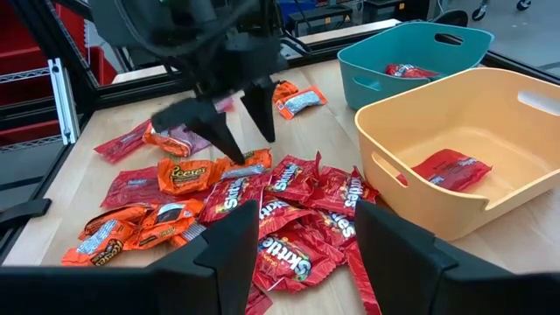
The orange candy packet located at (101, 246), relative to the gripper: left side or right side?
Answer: Left.
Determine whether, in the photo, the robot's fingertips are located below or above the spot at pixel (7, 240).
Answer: Above.
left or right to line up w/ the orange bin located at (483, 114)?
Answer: Right.
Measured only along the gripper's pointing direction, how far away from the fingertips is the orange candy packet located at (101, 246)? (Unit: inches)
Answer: 5.3 in.
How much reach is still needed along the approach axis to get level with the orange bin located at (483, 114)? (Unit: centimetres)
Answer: 25.0 cm.
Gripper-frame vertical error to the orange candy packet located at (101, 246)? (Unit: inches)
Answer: Down 4.8 in.
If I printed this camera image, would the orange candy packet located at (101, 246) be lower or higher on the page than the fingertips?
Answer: Lower.
